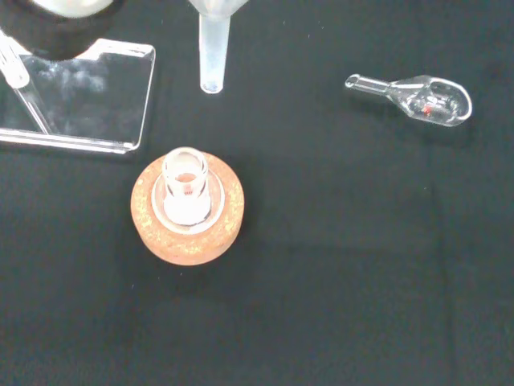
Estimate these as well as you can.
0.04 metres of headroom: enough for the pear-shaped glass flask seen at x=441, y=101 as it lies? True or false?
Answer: true
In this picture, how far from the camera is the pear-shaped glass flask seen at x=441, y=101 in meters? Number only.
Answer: 0.414
